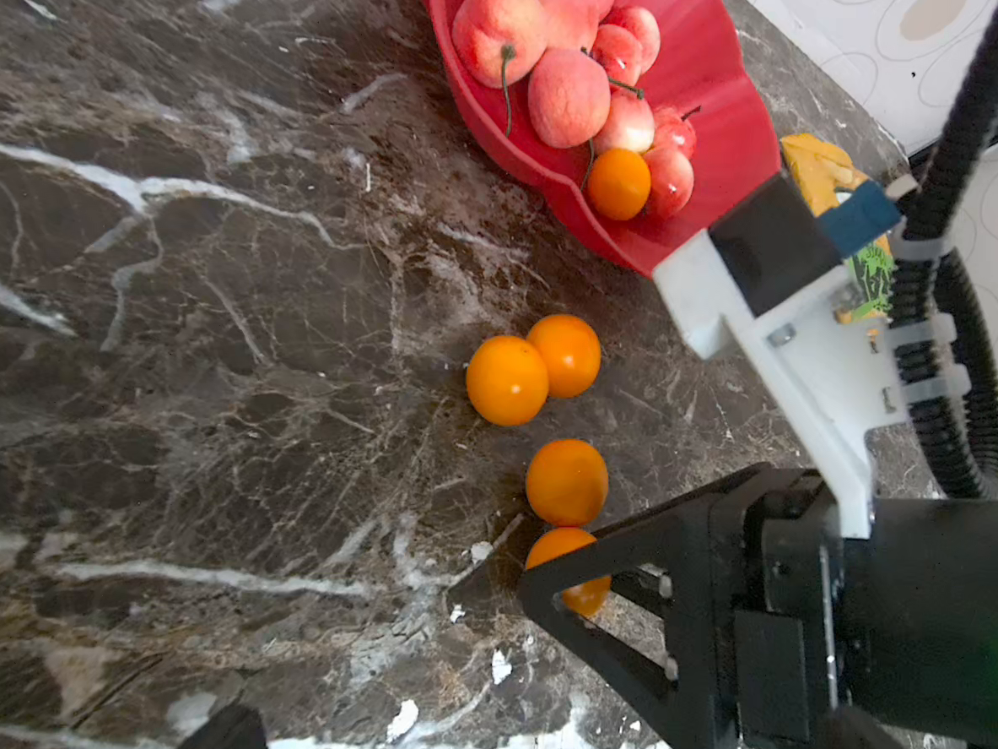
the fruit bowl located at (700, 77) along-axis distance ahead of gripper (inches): 14
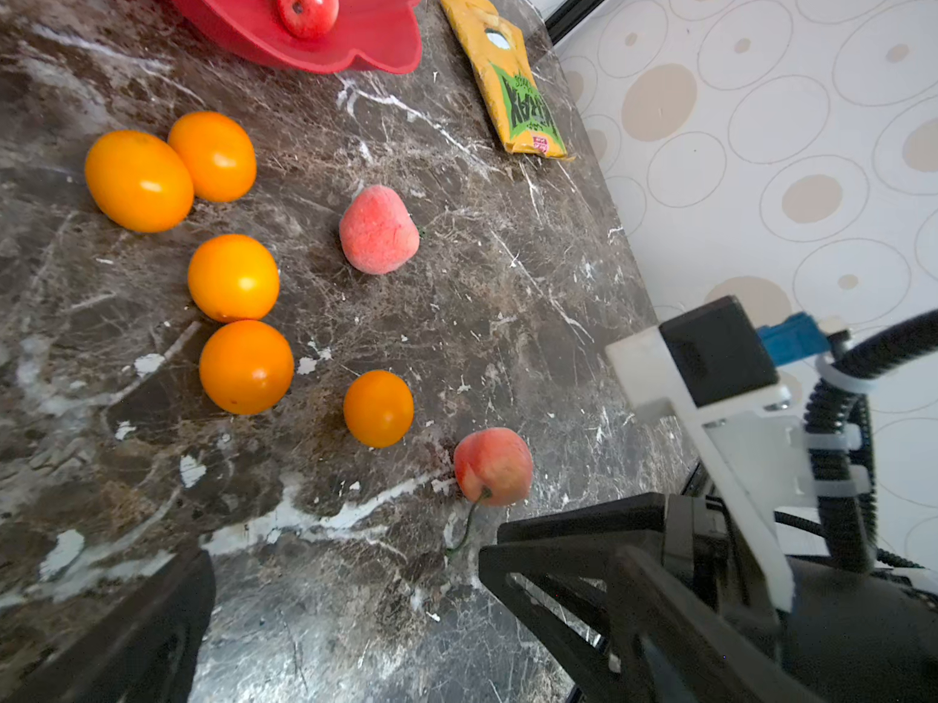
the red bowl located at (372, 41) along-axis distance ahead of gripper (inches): 9
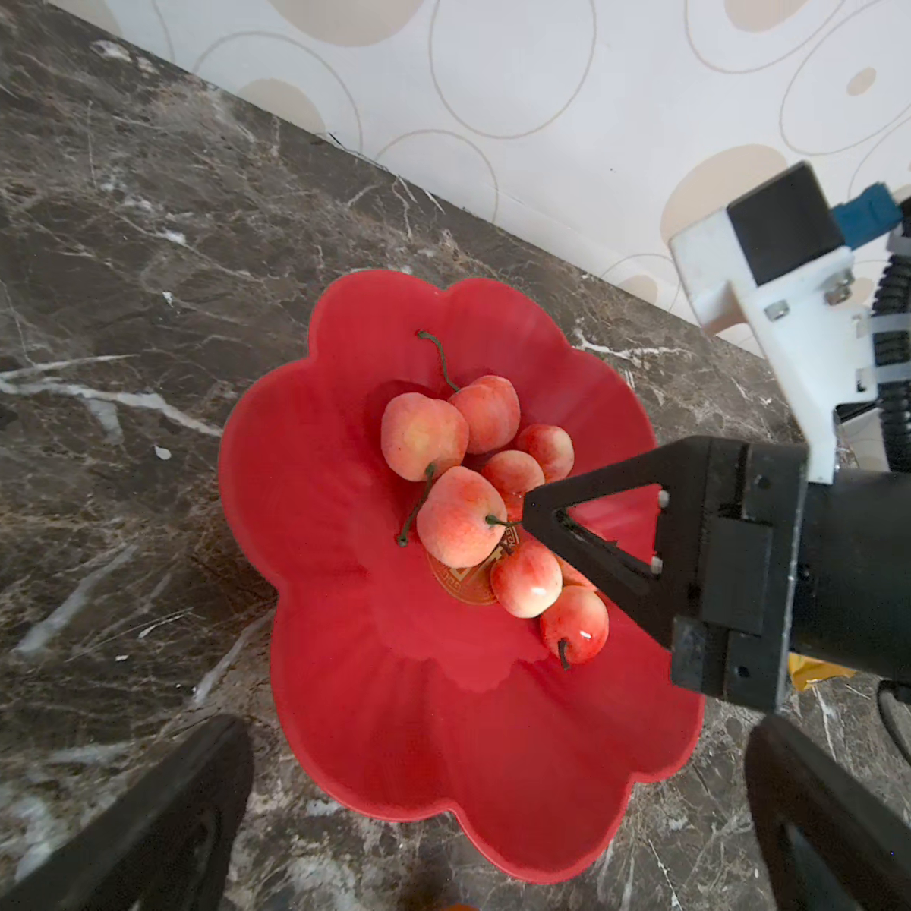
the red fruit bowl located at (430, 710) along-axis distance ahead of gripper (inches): 3
